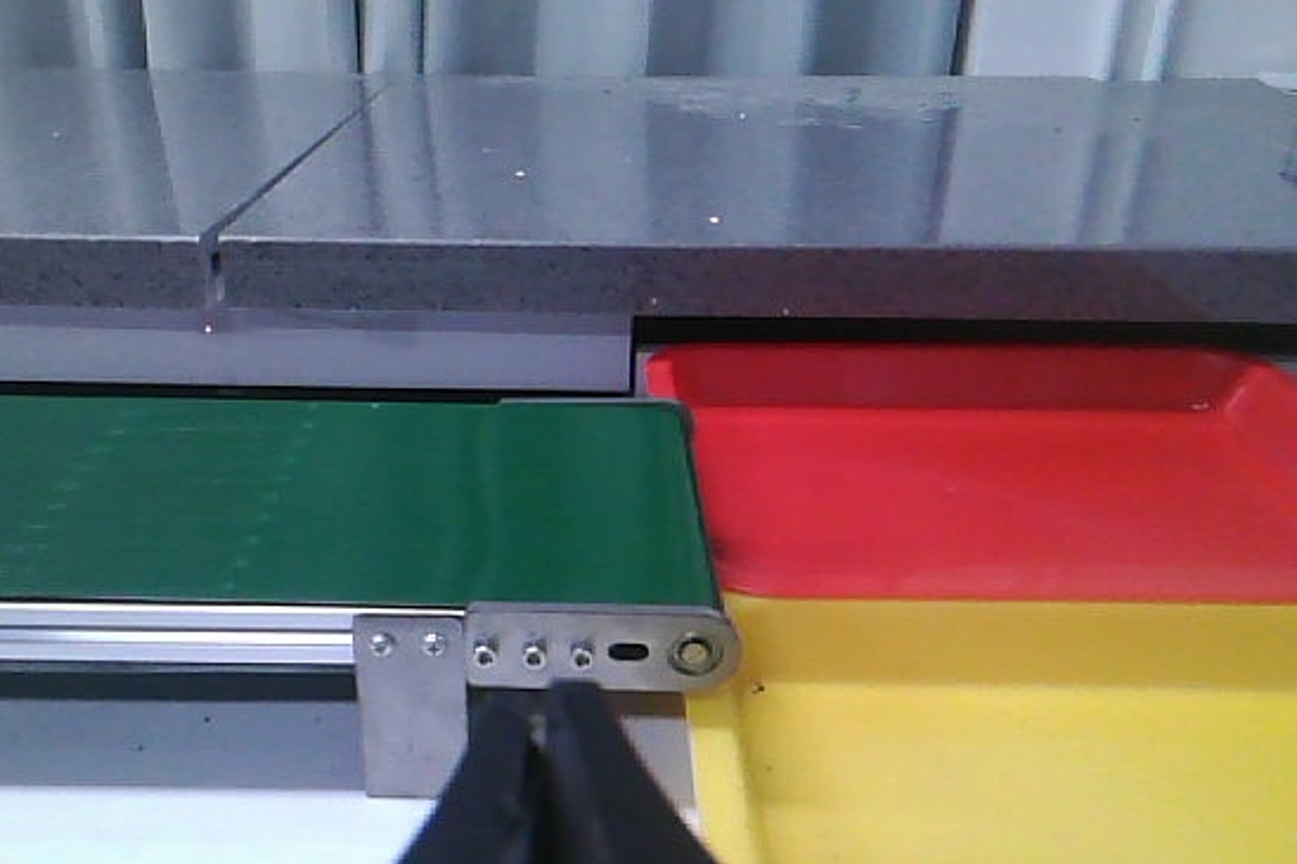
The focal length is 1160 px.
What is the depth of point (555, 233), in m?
0.616
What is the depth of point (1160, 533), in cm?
51.2
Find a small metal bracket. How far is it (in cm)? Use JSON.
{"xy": [410, 654], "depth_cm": 34.6}
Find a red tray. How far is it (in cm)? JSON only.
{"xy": [1063, 474], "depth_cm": 56.1}
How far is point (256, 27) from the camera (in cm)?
116.7
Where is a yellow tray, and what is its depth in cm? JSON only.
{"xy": [1016, 813], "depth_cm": 35.8}
